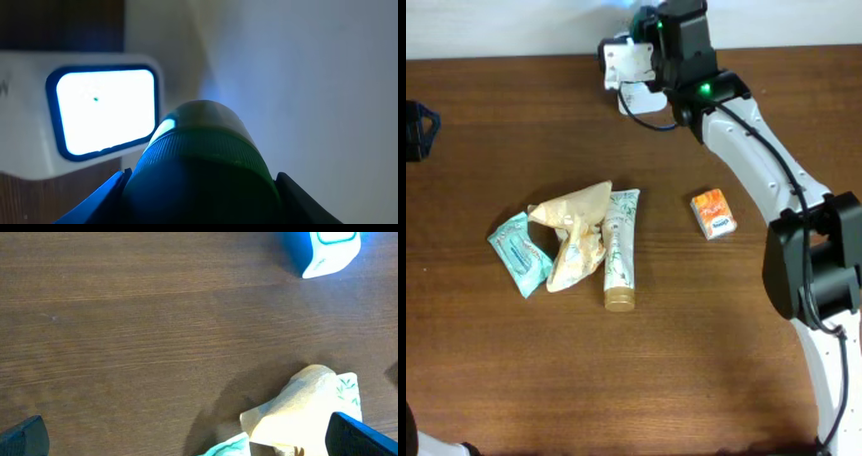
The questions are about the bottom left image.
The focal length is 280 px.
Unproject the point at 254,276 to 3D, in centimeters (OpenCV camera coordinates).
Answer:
(9.0, -10.9, 45.5)

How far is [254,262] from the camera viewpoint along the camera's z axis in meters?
0.463

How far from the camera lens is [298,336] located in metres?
0.442

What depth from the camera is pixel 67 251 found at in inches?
15.80

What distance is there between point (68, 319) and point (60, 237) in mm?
130

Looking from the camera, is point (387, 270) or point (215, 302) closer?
point (215, 302)

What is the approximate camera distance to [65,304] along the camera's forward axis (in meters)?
0.381

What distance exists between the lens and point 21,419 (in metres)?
0.333

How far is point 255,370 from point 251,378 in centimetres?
1.5

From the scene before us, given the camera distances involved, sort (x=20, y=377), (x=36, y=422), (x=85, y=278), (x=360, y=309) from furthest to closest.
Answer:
(x=360, y=309)
(x=85, y=278)
(x=20, y=377)
(x=36, y=422)

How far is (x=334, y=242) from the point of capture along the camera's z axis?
421mm

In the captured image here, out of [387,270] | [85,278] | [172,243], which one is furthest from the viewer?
[387,270]

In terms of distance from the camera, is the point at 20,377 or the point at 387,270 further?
the point at 387,270

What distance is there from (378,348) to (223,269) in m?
0.285

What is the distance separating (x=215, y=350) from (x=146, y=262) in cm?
16.8

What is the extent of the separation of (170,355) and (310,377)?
0.631 ft

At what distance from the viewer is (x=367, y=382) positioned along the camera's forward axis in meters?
0.446

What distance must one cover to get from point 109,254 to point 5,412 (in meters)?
0.252

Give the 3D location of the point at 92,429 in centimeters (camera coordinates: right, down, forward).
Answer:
(-13.1, 10.6, 34.7)

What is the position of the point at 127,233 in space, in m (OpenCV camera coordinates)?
(-0.112, -0.173, 0.429)

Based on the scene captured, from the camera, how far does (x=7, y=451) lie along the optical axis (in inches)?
2.95

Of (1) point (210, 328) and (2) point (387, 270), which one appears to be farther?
(2) point (387, 270)

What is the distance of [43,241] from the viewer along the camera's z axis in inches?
15.65
